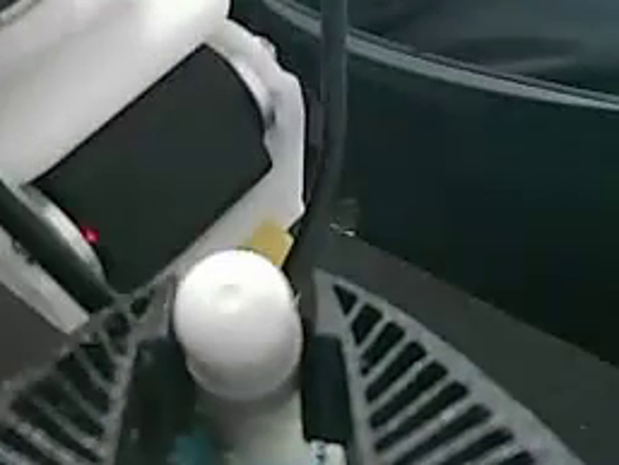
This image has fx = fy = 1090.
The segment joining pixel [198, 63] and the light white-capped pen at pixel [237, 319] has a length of 4.3 cm.
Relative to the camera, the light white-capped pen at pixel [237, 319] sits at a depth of 12.1 cm.
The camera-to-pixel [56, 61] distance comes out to 13.9 cm.
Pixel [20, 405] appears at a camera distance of 10.3 cm.
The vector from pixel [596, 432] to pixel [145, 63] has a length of 37.8 cm.
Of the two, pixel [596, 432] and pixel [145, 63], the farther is pixel [596, 432].
